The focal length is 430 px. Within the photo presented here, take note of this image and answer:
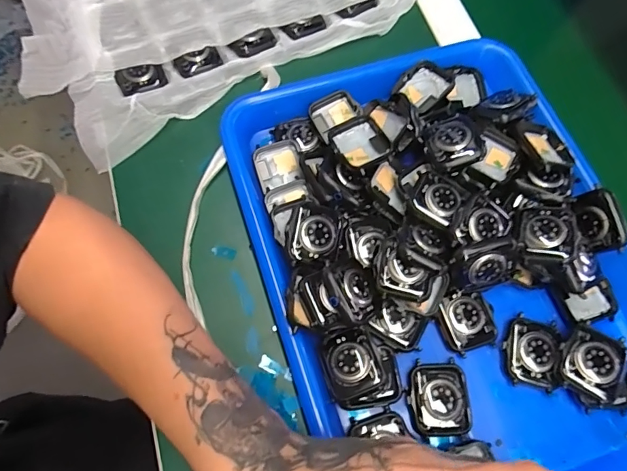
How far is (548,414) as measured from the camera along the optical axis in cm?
28.1

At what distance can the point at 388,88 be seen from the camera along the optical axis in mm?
354

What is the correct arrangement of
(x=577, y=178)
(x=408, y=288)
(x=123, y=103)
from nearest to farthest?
1. (x=408, y=288)
2. (x=577, y=178)
3. (x=123, y=103)

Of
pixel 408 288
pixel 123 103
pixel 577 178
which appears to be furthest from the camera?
pixel 123 103

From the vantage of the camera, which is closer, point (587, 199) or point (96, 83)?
point (587, 199)

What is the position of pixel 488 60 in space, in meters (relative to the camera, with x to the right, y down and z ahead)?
(0.146, -0.146, 0.360)

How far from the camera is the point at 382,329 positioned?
288mm

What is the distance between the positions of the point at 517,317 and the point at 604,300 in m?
0.065

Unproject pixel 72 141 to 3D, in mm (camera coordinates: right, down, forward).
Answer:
(-675, -264, 1208)

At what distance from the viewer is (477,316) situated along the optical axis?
0.291 meters

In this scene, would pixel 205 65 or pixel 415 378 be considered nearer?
pixel 415 378

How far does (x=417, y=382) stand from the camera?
0.278 metres

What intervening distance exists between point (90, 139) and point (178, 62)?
96 mm

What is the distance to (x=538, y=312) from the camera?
0.302 m

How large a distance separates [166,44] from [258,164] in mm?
142

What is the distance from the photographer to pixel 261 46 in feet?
1.212

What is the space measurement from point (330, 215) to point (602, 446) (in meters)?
0.229

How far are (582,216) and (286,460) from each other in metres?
0.257

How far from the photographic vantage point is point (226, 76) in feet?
1.181

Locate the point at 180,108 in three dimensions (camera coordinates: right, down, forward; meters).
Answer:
(-0.108, -0.103, 0.351)

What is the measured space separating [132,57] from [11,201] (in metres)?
0.172

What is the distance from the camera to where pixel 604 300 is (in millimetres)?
301
